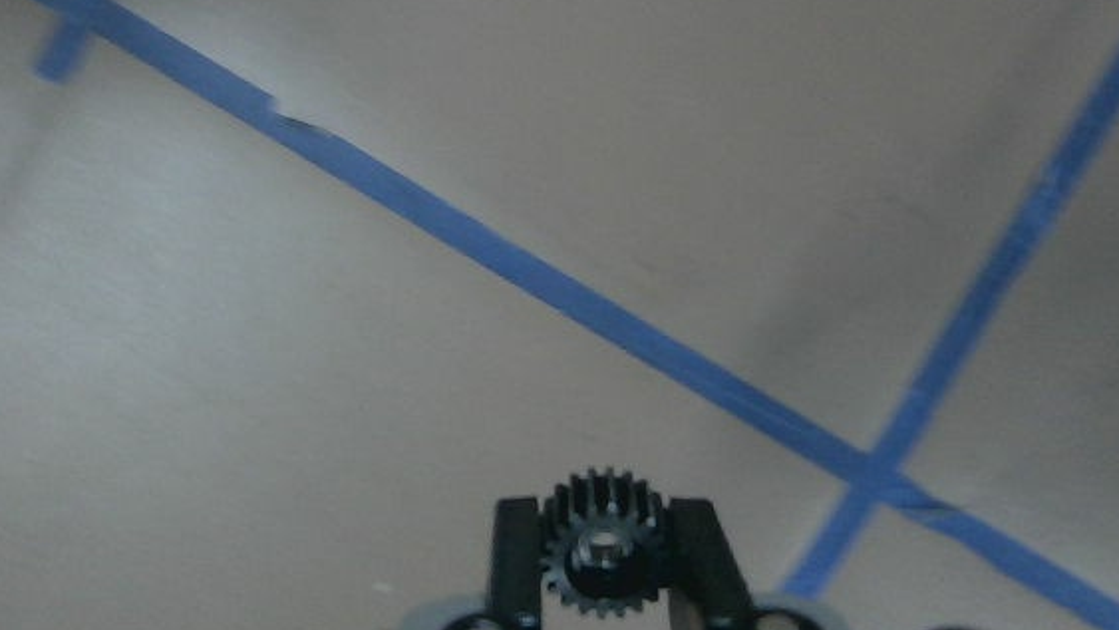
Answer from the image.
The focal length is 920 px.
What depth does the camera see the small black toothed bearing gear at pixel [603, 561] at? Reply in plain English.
From the viewpoint of this photo, the small black toothed bearing gear at pixel [603, 561] is 5.8 inches away.
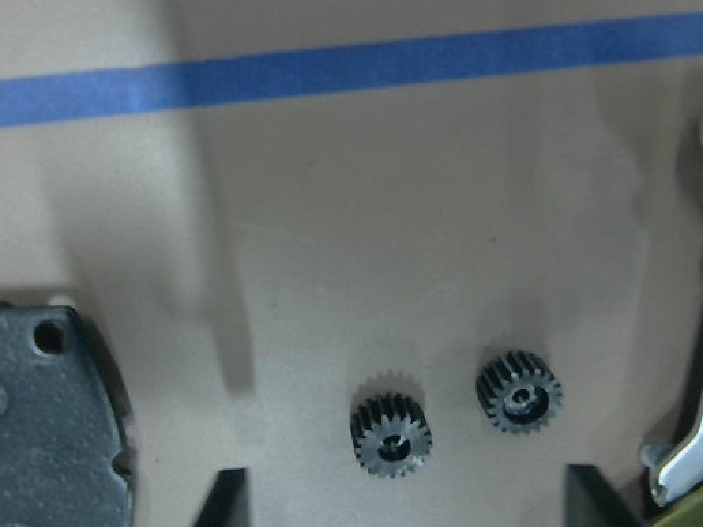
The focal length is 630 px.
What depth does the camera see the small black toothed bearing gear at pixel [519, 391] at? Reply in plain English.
From the viewpoint of this photo, the small black toothed bearing gear at pixel [519, 391] is 6.8 inches away.
